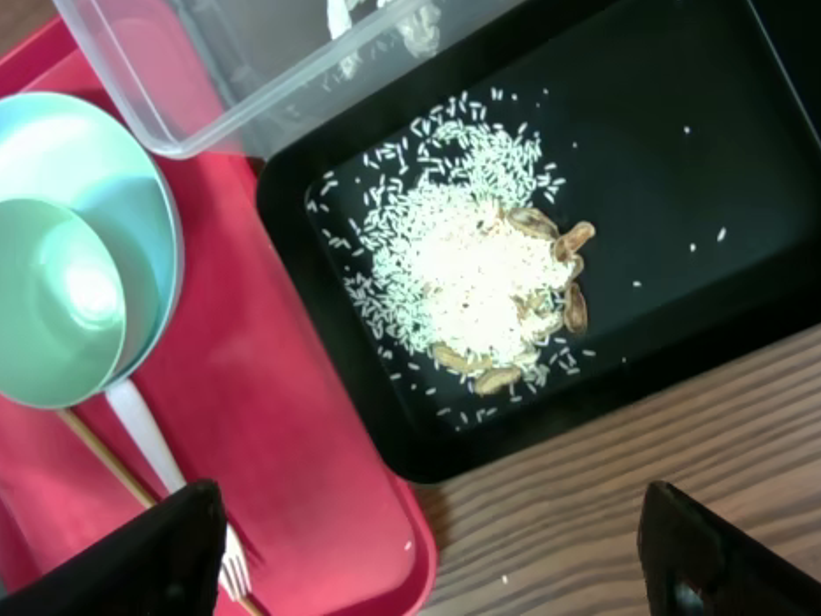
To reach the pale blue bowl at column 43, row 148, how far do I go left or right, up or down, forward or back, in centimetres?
24.2 centimetres to the left / 1.0 centimetres up / 28.4 centimetres forward
